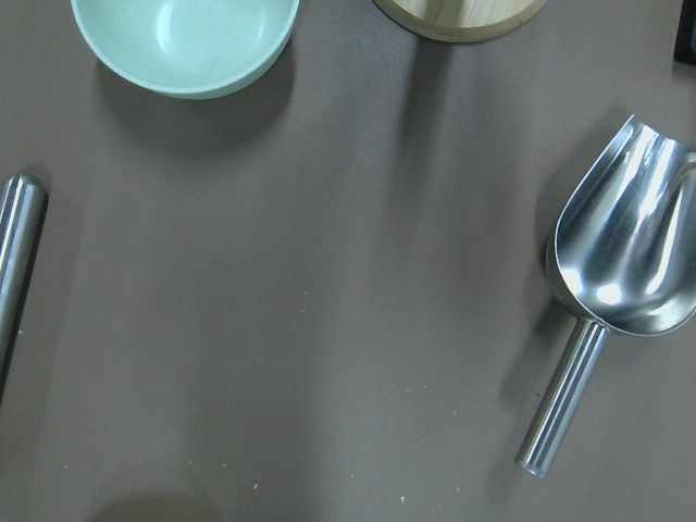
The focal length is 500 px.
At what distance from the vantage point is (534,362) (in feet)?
1.096

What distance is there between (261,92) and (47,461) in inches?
11.21

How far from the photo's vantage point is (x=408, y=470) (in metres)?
0.331

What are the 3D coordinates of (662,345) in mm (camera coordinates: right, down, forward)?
(209, 57, 334)

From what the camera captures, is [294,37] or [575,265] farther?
[294,37]

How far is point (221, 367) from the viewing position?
0.334m

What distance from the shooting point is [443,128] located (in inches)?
13.45

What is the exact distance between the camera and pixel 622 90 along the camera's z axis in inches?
13.47

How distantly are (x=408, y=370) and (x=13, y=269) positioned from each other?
0.864 feet

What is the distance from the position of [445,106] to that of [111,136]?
22.8 cm

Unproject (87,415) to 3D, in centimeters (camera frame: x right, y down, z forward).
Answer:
(-17.4, 10.4, 33.3)

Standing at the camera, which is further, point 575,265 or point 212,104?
point 212,104

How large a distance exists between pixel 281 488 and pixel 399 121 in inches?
10.14

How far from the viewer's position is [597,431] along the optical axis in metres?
0.332

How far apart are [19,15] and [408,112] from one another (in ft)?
0.911

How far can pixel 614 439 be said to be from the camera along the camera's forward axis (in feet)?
1.087

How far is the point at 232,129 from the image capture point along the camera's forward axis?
1.122 ft

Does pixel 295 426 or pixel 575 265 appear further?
pixel 295 426

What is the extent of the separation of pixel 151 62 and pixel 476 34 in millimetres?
216

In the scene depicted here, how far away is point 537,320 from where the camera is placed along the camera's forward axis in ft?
1.099

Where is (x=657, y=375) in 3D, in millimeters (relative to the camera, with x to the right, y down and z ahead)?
(205, 77, 333)
